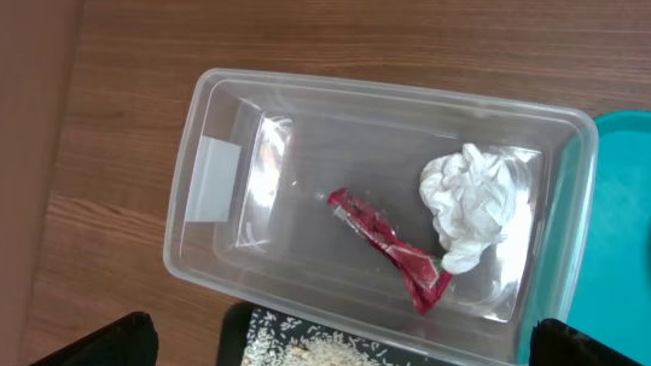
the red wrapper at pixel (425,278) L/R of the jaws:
right
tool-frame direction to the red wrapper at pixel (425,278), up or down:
down
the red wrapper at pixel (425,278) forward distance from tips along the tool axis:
21.3 cm
